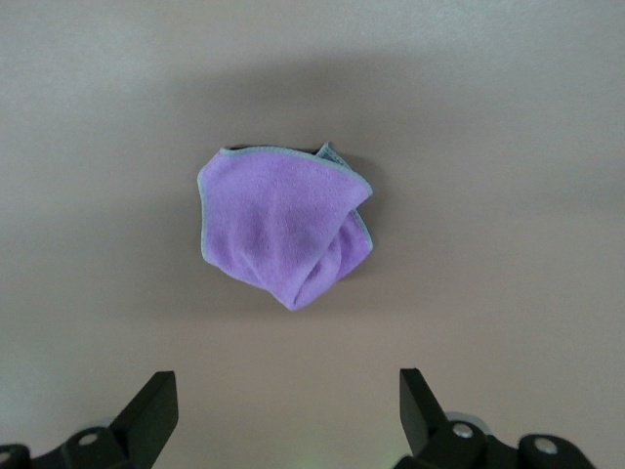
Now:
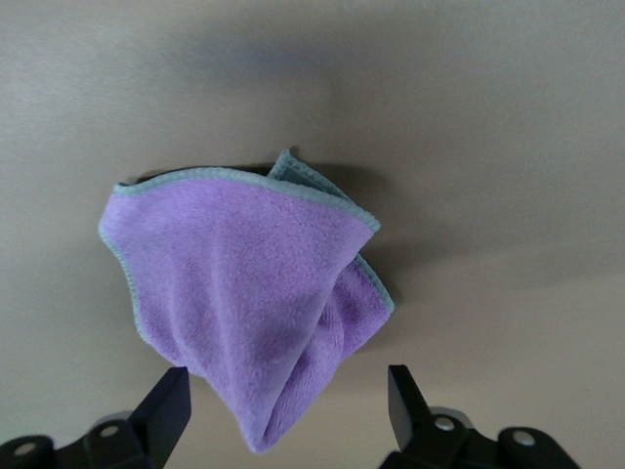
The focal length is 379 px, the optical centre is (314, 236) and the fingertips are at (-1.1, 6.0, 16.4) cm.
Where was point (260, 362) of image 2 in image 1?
[300, 255]
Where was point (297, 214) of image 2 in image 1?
[330, 177]
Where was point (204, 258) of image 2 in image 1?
[264, 201]
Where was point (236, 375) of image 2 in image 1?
[283, 262]
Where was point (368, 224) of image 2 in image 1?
[367, 189]
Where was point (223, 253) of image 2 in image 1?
[281, 196]
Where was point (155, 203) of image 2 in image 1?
[240, 164]
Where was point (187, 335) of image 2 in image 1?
[247, 247]
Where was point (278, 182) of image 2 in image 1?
[321, 159]
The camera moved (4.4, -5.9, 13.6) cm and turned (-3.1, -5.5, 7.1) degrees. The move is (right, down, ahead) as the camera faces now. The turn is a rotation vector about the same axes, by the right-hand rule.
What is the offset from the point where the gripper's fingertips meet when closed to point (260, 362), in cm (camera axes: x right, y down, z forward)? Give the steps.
Same point in image 1: (300, 255)
Lens distortion: small
With the camera's turn undone = (300, 255) rotated by (3.1, 5.5, -7.1) degrees = (338, 234)
Parallax in y = 234 − 362 = -128 px
Pixels from centre = 234 − 236 = -2 px
Depth = (focal length × move down − pixels from centre × move ahead) / parallax = (379 × (-5.9) − (-2) × 13.6) / (-128) = (-2236.1 − (-27.2)) / (-128) = -2208.9 / (-128) = 17.3 cm
Right of the camera = (x − centre x) × depth / focal length = (260 − 314) × 17.3 / 379 = -2.5 cm
Down from the camera = (y − centre y) × depth / focal length = (362 − 236) × 17.3 / 379 = 5.8 cm
From the fingertips = (right, down, depth) − fingertips = (-2.5, 5.8, 17.3) − (-1.1, 6.0, 16.4) = (-1.4, -0.2, 0.9) cm
Between the fingers? maybe
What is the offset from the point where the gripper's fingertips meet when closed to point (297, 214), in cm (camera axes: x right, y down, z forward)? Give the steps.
Same point in image 1: (330, 177)
Lens distortion: small
With the camera's turn undone = (330, 177) rotated by (3.1, 5.5, -7.1) degrees = (358, 151)
Parallax in y = 151 − 214 = -63 px
Pixels from centre = 151 − 236 = -85 px
Depth = (focal length × move down − pixels from centre × move ahead) / parallax = (379 × (-5.9) − (-85) × 13.6) / (-63) = (-2236.1 − (-1156)) / (-63) = -1080.1 / (-63) = 17.1 cm
Right of the camera = (x − centre x) × depth / focal length = (297 − 314) × 17.1 / 379 = -0.8 cm
Down from the camera = (y − centre y) × depth / focal length = (214 − 236) × 17.1 / 379 = -1.0 cm
From the fingertips = (right, down, depth) − fingertips = (-0.8, -1.0, 17.1) − (-1.1, 6.0, 16.4) = (0.3, -7.0, 0.7) cm
Between the fingers? no
